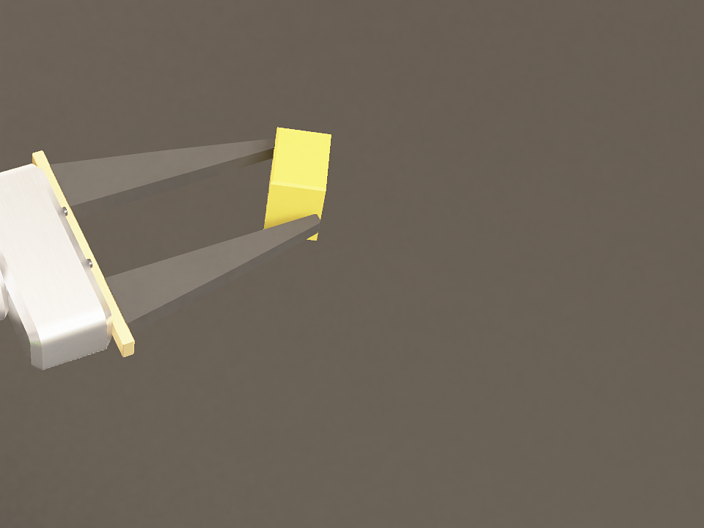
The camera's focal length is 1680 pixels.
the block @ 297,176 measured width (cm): 2.9
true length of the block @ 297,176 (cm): 4.6
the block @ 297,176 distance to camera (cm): 85.5
